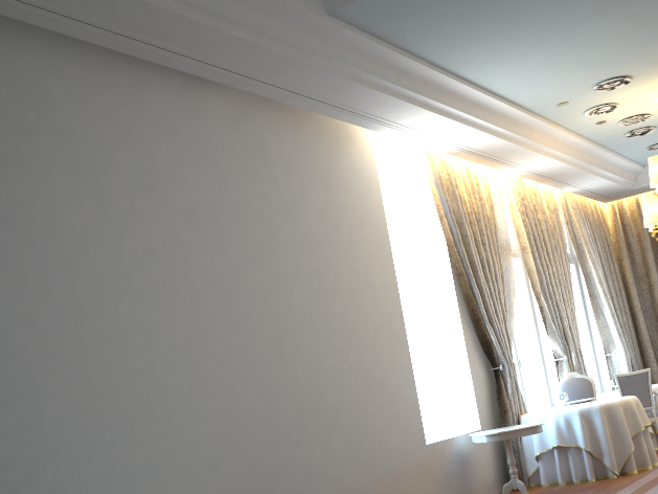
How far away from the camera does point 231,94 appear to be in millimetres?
8171

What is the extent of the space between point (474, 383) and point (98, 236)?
5.72 m

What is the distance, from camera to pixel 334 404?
8.35 metres

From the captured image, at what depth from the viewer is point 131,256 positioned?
6689 millimetres

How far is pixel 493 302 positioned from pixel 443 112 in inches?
112

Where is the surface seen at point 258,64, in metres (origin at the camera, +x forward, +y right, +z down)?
(7.43, -0.55, -1.44)

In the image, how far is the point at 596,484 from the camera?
9.96 metres

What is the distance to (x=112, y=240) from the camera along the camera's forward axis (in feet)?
21.6

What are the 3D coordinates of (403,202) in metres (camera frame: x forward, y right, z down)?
(11.44, 0.92, -0.55)

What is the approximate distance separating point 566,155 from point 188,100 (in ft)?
21.4

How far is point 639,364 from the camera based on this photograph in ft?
51.4

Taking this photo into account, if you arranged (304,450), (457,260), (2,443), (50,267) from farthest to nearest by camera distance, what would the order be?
(457,260), (304,450), (50,267), (2,443)

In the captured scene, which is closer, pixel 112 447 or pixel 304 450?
pixel 112 447

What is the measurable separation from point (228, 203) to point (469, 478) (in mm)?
4478

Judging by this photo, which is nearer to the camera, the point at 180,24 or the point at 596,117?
the point at 180,24

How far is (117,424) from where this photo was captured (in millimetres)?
6207

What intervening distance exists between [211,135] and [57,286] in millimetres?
2234

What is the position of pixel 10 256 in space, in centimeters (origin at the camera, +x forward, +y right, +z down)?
(583, -197, 6)

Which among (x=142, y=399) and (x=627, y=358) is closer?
(x=142, y=399)

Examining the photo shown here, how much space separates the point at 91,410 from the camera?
19.9ft

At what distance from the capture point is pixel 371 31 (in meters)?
7.83

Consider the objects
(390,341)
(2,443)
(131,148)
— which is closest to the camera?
(2,443)

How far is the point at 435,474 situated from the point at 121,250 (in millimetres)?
4558
